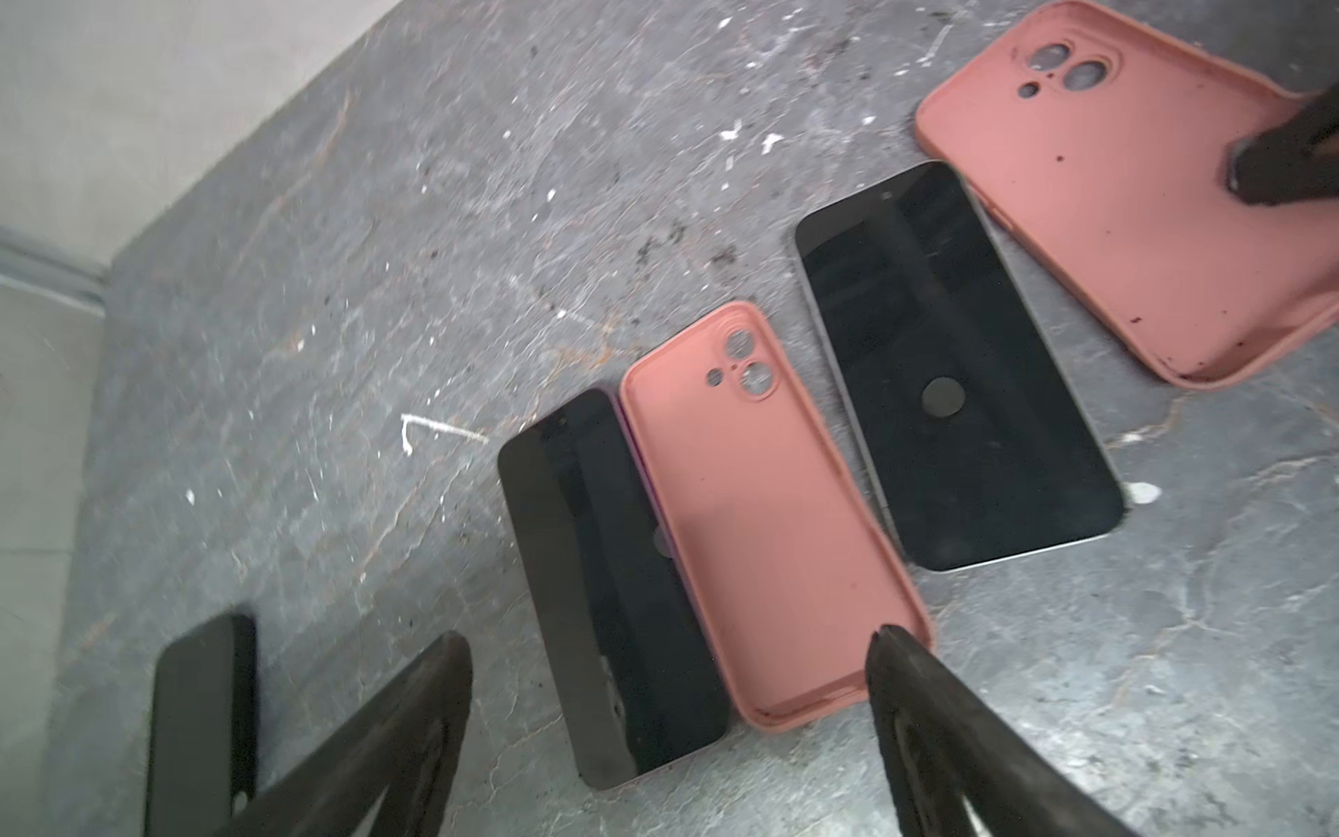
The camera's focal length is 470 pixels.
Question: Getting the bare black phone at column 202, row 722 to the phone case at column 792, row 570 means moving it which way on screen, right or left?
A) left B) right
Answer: B

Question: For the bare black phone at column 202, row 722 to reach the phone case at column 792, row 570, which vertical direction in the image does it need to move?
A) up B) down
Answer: A

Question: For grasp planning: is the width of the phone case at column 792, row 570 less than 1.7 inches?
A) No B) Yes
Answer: A

